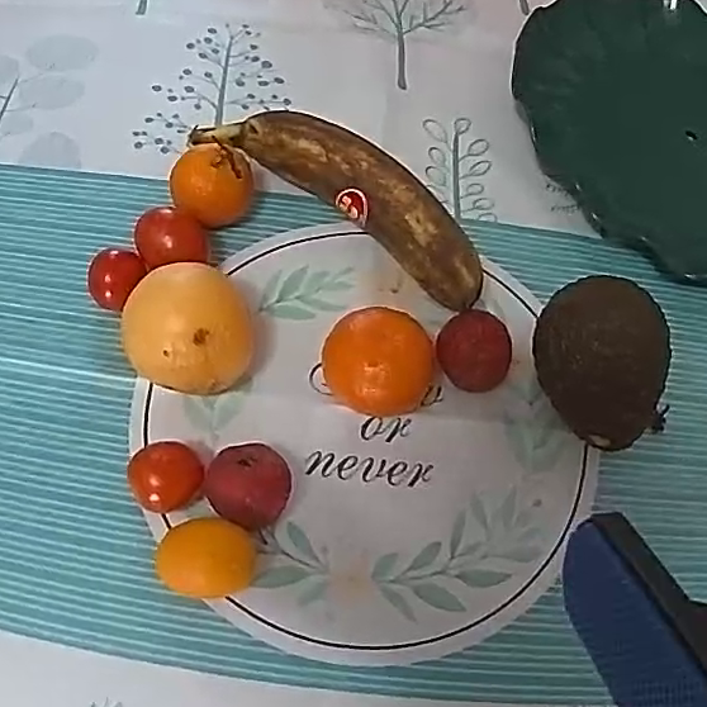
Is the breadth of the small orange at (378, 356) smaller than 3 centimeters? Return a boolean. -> False
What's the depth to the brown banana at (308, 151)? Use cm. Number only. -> 36.6
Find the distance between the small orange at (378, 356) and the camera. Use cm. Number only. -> 30.6
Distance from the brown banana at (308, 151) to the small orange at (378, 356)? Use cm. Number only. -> 11.4
